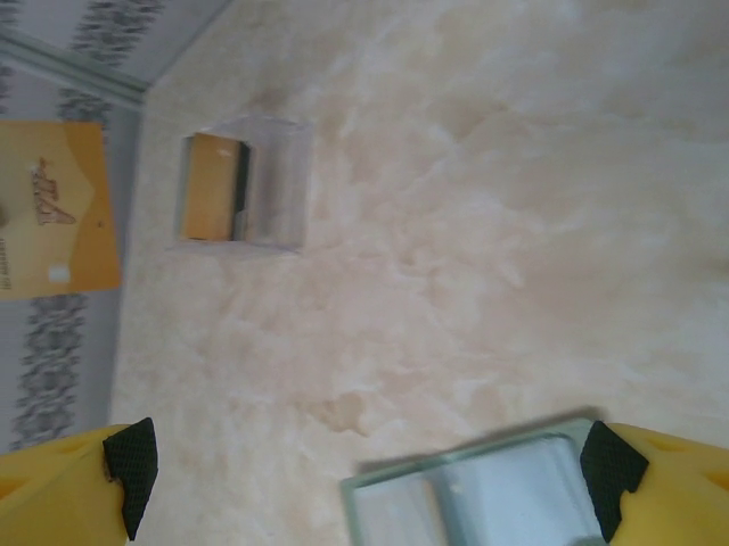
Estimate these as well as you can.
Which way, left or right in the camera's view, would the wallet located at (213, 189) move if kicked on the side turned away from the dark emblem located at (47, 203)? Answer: left
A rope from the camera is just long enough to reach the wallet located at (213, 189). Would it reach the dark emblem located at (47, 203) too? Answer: yes
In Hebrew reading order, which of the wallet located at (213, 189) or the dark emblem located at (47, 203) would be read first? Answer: the wallet
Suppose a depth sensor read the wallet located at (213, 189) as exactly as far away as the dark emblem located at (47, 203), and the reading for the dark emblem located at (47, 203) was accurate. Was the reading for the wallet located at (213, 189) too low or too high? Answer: too low
